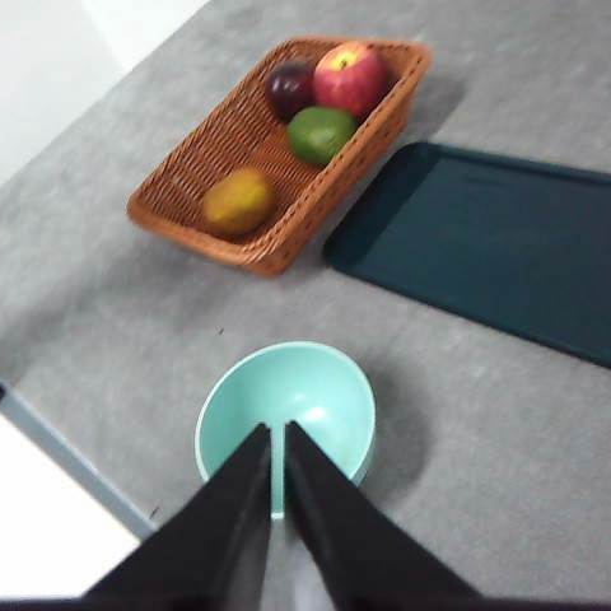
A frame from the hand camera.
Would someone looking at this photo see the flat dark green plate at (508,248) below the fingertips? no
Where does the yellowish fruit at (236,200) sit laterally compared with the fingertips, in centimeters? 4 left
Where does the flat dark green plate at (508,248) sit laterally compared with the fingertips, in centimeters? 18 right
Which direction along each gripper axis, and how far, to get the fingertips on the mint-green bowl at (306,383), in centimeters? 2 right, 13 down and 26 forward
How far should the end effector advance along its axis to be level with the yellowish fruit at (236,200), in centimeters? 42
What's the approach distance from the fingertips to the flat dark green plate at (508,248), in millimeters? 328
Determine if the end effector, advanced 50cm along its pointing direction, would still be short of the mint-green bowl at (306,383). no
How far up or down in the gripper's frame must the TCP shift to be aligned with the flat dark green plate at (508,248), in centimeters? 5 down
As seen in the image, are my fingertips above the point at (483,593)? yes
